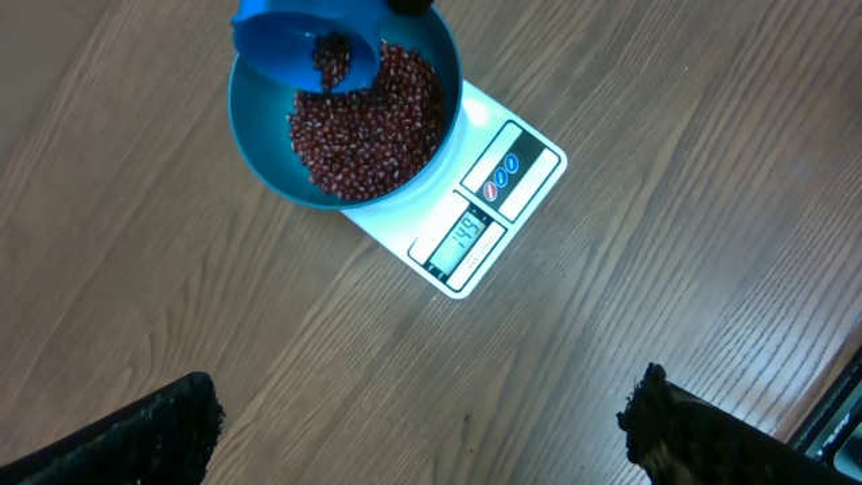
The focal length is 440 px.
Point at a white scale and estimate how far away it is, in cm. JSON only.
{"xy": [447, 224], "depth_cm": 36.5}
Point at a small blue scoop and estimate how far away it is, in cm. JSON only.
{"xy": [279, 26], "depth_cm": 26.0}
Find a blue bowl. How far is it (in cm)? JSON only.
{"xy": [259, 99], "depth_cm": 33.2}
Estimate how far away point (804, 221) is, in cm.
34.2
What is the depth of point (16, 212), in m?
0.451
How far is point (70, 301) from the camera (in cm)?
43.5
